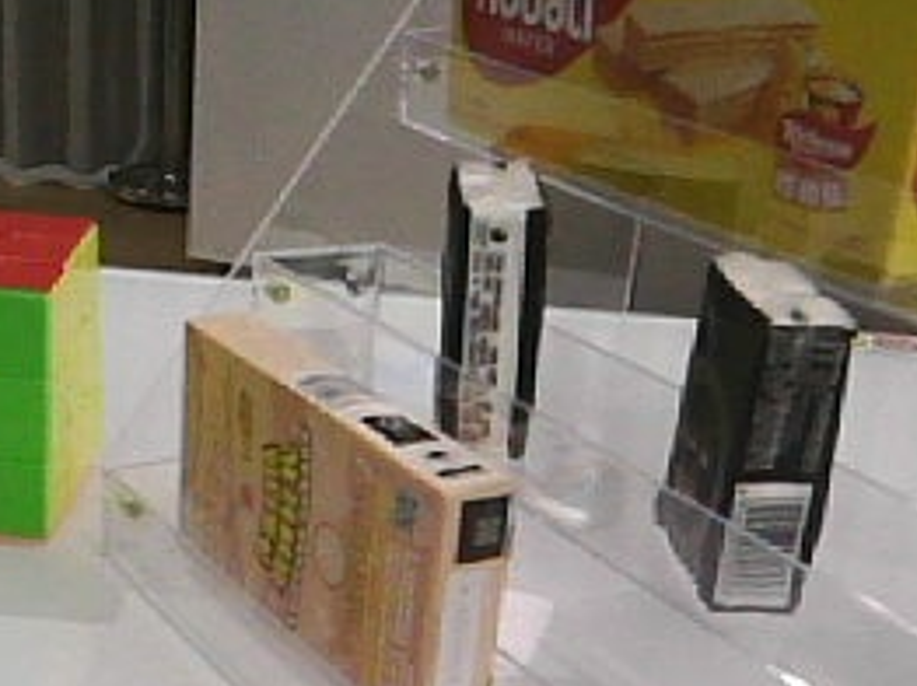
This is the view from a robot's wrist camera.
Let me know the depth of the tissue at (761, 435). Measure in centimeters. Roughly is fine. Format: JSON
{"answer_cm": 40}
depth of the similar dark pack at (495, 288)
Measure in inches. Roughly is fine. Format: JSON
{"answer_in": 19}
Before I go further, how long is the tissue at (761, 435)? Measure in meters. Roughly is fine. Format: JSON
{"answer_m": 0.08}
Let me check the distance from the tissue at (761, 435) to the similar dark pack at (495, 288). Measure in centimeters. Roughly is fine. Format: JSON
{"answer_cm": 11}
